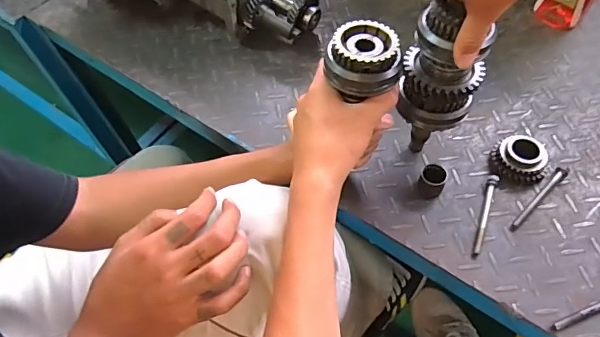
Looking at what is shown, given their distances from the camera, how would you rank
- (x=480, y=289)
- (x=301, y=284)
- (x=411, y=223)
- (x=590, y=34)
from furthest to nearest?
1. (x=590, y=34)
2. (x=411, y=223)
3. (x=480, y=289)
4. (x=301, y=284)

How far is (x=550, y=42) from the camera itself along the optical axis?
2.120 ft

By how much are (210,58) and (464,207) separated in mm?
414

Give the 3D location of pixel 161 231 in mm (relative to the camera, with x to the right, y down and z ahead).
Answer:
(-114, 52, 358)

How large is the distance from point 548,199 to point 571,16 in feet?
1.020

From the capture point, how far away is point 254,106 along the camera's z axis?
1.962ft

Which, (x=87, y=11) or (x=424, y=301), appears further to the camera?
(x=424, y=301)

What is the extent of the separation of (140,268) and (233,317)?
0.309 ft

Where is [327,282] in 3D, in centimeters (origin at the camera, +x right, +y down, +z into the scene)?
(2.2, 8.9, 34.0)

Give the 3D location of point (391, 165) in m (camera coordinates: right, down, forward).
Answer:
(0.113, -0.004, 0.536)

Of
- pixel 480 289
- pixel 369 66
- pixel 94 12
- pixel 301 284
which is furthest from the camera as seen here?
pixel 94 12

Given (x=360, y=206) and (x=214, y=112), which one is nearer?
(x=360, y=206)

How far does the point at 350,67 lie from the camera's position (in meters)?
0.372

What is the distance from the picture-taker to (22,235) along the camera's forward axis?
47.3 cm

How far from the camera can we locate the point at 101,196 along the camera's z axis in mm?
503

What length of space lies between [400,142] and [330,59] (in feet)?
0.682

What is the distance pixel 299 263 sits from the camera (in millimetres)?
336

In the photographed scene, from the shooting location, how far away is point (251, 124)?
0.582 meters

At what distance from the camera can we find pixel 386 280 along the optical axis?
0.683 meters

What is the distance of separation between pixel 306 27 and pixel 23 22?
486 millimetres

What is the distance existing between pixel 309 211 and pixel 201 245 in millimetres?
90

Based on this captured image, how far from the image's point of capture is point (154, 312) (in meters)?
0.350
